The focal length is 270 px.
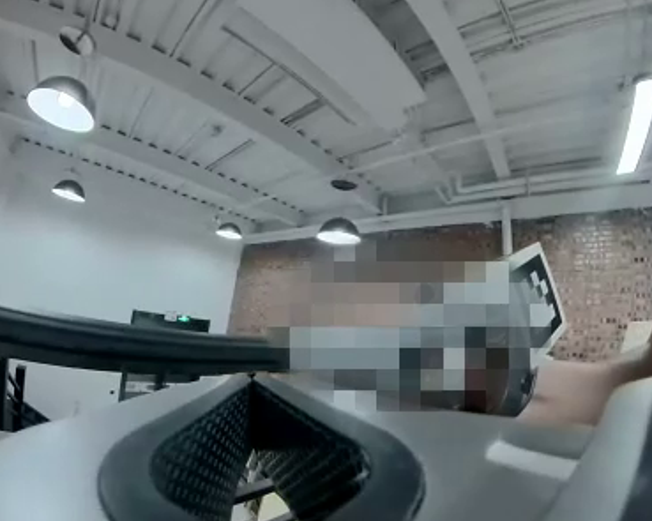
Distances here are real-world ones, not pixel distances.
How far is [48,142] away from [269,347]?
5.704 meters

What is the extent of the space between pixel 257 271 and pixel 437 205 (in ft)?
13.798

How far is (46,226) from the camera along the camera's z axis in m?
3.144

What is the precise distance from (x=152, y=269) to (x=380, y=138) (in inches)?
196.31

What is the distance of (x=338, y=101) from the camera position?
204.3 centimetres

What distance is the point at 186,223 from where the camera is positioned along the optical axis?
5.461 metres

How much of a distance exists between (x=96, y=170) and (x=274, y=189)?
368.2 cm

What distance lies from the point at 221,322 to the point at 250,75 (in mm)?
5774

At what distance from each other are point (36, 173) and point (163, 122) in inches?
125.75

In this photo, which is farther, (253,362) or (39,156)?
(39,156)

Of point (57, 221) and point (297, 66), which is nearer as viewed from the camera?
point (297, 66)

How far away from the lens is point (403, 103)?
2002mm

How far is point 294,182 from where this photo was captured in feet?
14.440

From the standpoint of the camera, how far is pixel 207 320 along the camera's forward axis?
6.010 m

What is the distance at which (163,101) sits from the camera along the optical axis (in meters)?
2.349

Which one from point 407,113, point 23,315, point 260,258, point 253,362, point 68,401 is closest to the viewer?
point 23,315

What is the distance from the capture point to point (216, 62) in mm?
1912

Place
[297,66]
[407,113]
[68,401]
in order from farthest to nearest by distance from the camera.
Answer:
1. [68,401]
2. [407,113]
3. [297,66]

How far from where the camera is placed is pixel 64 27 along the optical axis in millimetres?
776

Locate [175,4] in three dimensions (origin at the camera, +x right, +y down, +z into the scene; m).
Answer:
(-0.965, -1.936, 1.274)

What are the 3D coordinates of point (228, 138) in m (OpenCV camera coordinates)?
(-1.216, -1.629, 3.150)

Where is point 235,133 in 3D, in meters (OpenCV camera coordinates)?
(-1.078, -1.635, 3.041)

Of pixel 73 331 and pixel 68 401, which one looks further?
pixel 68 401
